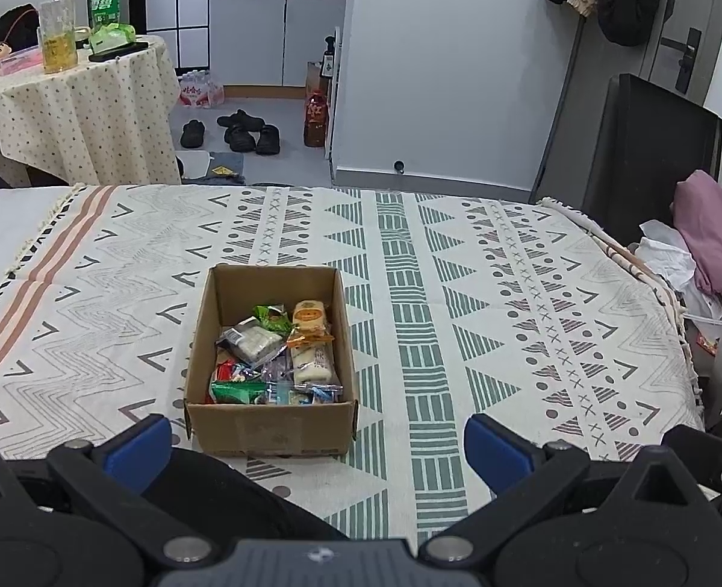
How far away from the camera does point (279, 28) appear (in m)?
2.394

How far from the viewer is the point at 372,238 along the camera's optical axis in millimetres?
764

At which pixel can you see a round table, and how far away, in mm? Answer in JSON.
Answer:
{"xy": [82, 108], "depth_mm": 785}

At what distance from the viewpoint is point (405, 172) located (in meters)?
1.868

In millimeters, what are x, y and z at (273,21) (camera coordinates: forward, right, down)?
(2359, -501, -1678)

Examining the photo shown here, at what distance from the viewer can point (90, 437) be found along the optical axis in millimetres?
399

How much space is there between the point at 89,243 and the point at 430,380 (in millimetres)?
604

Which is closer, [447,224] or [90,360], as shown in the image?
[90,360]

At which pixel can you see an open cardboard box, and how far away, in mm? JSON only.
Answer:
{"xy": [270, 426], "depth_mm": 377}

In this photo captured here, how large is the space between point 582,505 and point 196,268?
0.644 metres

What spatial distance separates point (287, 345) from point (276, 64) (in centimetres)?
262.1

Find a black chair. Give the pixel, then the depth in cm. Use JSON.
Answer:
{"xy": [630, 149], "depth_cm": 80.9}

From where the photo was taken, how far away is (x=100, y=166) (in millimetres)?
898

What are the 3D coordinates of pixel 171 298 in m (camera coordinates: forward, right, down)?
(0.588, -0.264, 0.005)

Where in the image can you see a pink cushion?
[709, 227]

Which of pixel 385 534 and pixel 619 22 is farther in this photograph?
pixel 619 22

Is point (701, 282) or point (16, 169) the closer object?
point (701, 282)

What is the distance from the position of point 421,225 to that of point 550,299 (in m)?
0.269

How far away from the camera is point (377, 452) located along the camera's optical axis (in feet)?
1.465

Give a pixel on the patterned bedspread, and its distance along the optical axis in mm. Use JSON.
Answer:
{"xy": [504, 300], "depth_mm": 670}

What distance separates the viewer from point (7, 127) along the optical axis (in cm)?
70.4

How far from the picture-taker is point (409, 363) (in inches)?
21.71
